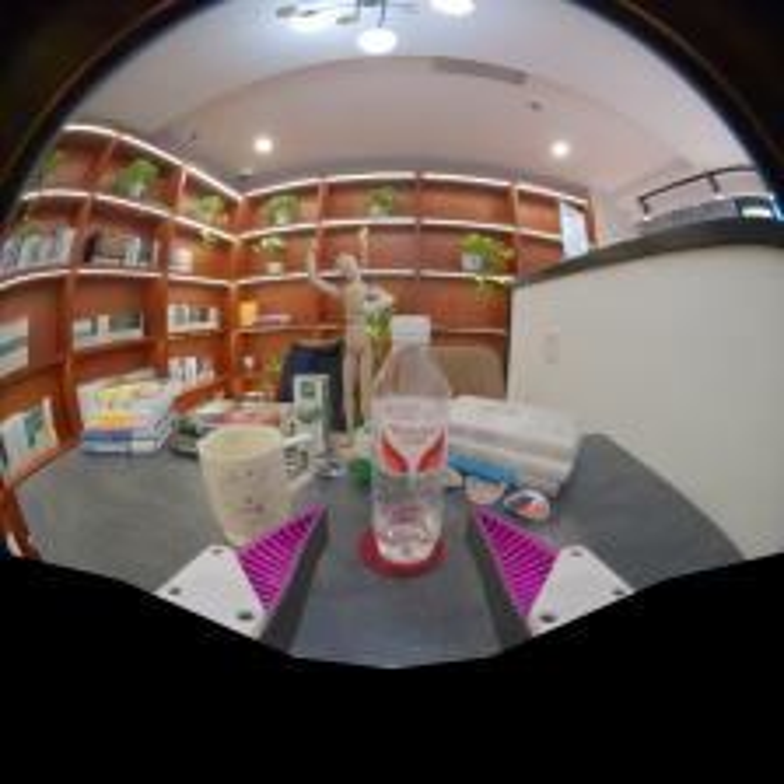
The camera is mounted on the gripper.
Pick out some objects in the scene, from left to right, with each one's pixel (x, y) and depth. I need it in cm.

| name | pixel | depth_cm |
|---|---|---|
| green potted plant | [211, 211] | 177.8 |
| wooden bookshelf | [232, 285] | 226.1 |
| cream mug | [239, 463] | 23.1 |
| green potted plant | [267, 383] | 258.1 |
| green potted plant | [271, 246] | 223.3 |
| green potted plant | [281, 208] | 208.6 |
| green white box | [313, 414] | 49.2 |
| wooden mannequin figure | [358, 302] | 44.4 |
| red round coaster | [369, 547] | 28.4 |
| green potted plant | [383, 201] | 205.9 |
| clear plastic bottle | [411, 400] | 21.3 |
| chair | [467, 369] | 107.5 |
| green potted plant | [481, 253] | 206.0 |
| round sticker badge | [533, 505] | 34.2 |
| white book | [533, 467] | 37.3 |
| white book | [547, 432] | 39.8 |

